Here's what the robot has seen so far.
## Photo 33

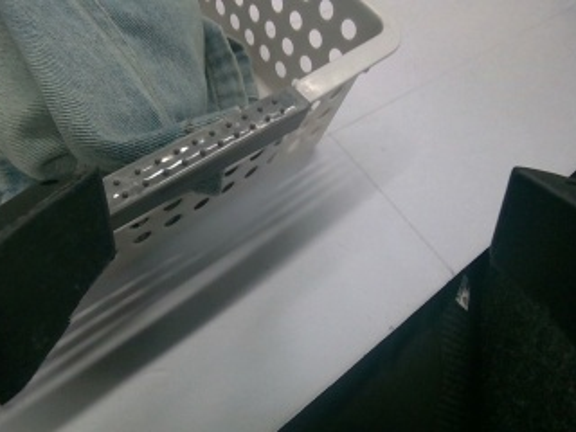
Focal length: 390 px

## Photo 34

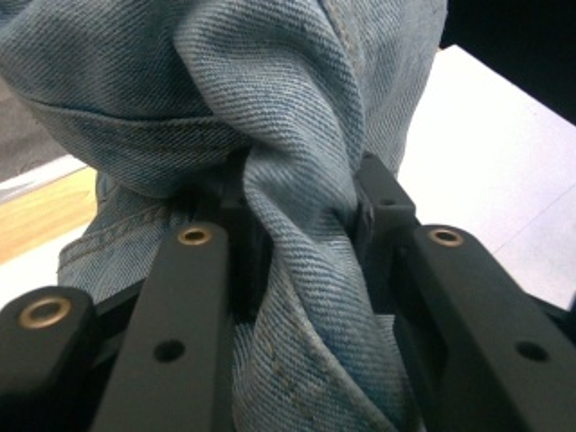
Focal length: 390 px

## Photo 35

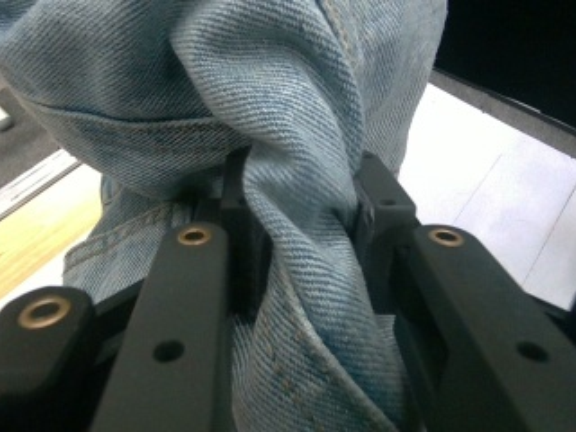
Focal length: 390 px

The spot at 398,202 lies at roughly 9 cm from the camera.
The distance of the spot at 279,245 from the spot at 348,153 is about 3 cm.
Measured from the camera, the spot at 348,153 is 9 cm away.
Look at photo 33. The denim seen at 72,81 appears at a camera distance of 12 cm.
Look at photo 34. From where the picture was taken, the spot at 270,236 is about 9 cm away.
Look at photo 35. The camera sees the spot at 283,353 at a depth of 8 cm.
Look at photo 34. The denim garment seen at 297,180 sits 8 cm from the camera.
